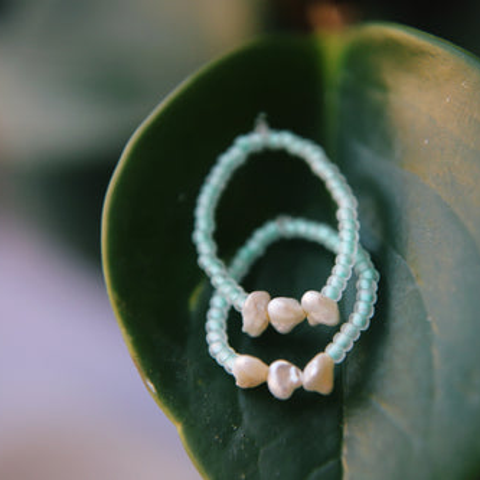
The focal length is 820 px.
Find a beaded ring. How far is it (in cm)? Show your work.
Location: (260, 299)
Edge pixels: (260, 120), (289, 330)
Apparent size = √((289 - 260)² + (330 - 120)²) = 212 px
Actual size ≈ 2.3 cm
Depth = focal length · actual size / apparent size = 820 · 2.3 / 212 = 8.9 cm
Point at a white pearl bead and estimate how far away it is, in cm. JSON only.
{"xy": [255, 313], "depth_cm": 8.5}
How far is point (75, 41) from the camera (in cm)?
11.2
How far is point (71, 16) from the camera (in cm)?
11.4
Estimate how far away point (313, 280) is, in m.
0.092
